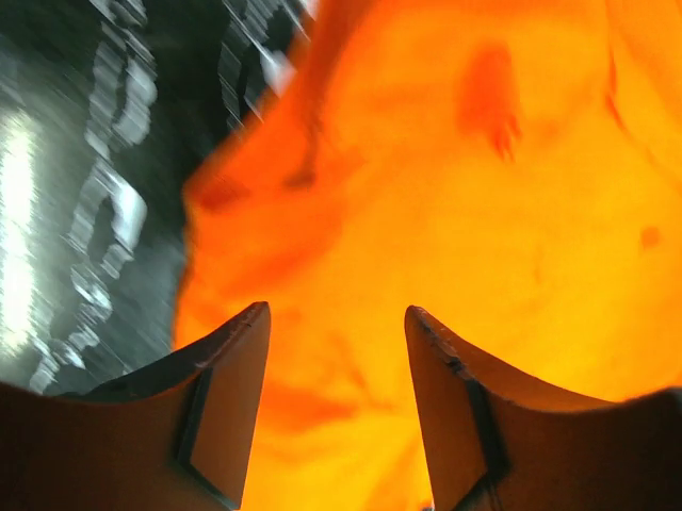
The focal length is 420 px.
<question>Pixel (x=210, y=468) or pixel (x=79, y=298), which one's closer?</question>
<answer>Pixel (x=210, y=468).</answer>
<question>Could you work out the distance between pixel (x=496, y=322) and pixel (x=263, y=417) (cm)? No need to be exact. Spell it out.</question>
<answer>Sixteen centimetres.</answer>
<question>camera to pixel (x=107, y=318) longer than camera to pixel (x=496, y=322)?</question>
<answer>No.</answer>
